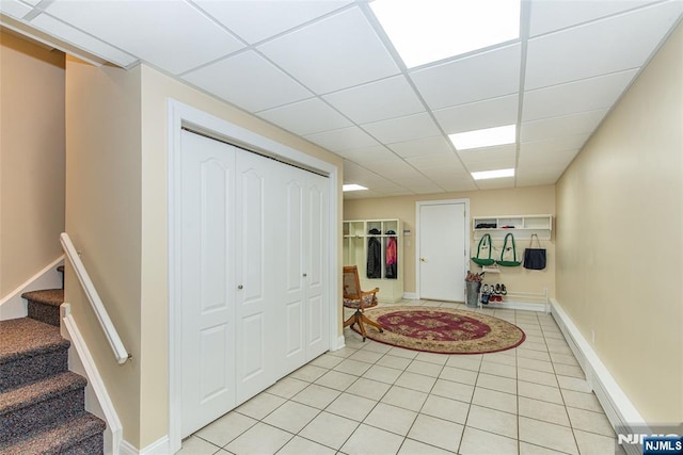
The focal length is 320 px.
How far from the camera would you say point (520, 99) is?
2418 millimetres

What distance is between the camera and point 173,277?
6.95 feet

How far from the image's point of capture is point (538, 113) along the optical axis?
2.68 m

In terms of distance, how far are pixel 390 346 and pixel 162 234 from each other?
313 cm

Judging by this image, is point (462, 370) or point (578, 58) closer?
point (578, 58)

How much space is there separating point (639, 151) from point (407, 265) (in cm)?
557

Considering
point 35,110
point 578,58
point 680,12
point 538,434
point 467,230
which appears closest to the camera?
point 680,12

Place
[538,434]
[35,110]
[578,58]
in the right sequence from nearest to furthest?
1. [578,58]
2. [538,434]
3. [35,110]

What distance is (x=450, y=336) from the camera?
14.8 feet

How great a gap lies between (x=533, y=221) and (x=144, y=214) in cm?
656

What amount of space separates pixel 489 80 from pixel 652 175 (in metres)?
1.10

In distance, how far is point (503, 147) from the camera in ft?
12.0

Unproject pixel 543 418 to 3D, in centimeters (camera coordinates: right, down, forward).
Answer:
(156, 148, 247)

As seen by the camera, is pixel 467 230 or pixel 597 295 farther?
pixel 467 230

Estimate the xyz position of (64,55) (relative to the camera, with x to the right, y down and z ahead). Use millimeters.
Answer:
(-2672, -1658, 3086)

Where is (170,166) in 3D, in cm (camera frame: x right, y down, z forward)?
(-113, -40, 211)

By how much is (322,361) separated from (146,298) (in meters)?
2.21

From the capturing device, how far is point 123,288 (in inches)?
79.7

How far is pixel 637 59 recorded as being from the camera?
1856 millimetres

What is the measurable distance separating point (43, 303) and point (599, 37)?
420 cm

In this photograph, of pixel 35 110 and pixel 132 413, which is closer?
pixel 132 413

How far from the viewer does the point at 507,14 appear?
1.50 metres

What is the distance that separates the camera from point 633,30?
161cm
